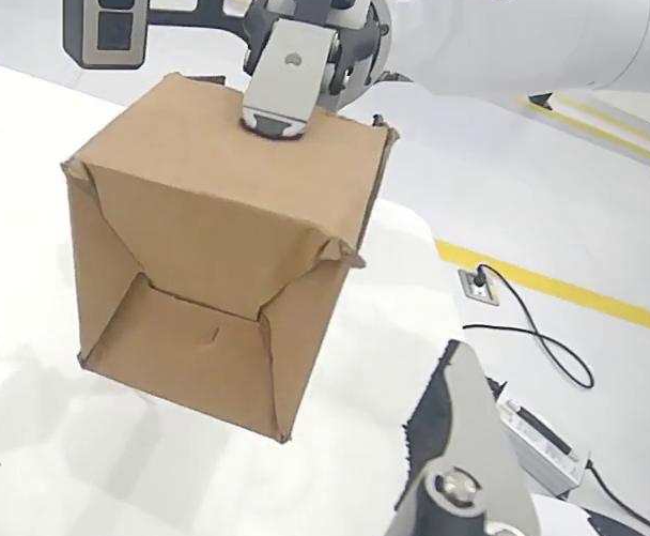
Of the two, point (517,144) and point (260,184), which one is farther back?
Point (517,144)
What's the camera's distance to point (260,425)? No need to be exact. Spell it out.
Seven inches
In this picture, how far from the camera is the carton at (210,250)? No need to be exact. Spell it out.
Five inches
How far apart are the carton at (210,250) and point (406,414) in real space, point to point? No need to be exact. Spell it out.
Thirteen inches
